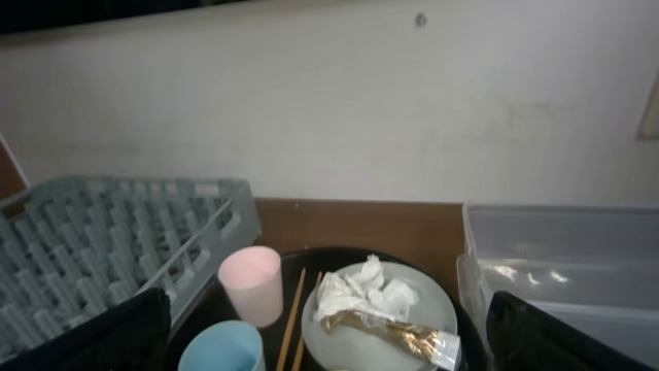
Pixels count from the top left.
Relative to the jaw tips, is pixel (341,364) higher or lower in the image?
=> lower
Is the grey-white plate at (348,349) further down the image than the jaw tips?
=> yes
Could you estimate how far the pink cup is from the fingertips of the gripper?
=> 353 millimetres
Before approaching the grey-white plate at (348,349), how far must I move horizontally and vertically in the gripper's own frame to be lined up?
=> 25 millimetres to the right, then 269 millimetres down
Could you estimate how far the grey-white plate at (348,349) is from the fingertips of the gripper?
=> 339 millimetres
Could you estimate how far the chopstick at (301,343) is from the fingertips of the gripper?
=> 348 millimetres
